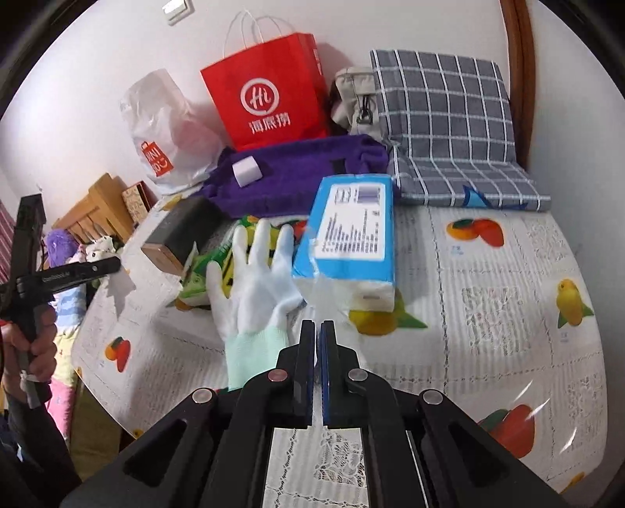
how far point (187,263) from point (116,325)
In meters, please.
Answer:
0.207 meters
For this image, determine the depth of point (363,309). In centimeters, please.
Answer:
23.2 centimeters
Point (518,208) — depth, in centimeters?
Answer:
25.9 centimeters
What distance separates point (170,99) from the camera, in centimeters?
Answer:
35.6 centimeters
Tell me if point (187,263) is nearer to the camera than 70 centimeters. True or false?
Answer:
true
